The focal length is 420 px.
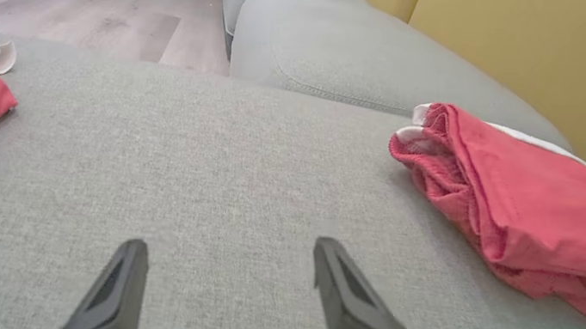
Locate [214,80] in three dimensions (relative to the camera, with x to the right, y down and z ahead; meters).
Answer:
(-0.074, -0.079, 0.406)

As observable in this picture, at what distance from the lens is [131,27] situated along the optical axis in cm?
185.8

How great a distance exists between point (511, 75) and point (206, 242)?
3.508 feet

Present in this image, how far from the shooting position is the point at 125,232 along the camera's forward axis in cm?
18.6

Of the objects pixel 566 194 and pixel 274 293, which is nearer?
pixel 274 293

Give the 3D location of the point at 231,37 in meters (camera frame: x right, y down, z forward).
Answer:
(-0.262, -0.530, 1.827)

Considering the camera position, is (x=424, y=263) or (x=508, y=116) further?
(x=508, y=116)

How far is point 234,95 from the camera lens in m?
0.379

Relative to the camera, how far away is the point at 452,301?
0.707 feet

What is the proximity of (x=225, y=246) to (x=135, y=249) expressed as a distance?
108 millimetres

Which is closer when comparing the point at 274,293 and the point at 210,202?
the point at 274,293

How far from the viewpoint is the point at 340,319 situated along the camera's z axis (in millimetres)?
83

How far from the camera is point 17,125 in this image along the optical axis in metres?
0.232

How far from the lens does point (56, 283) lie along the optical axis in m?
0.152

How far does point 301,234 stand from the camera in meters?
0.224

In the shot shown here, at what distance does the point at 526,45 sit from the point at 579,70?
0.187m

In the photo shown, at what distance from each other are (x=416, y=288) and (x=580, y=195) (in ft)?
0.347
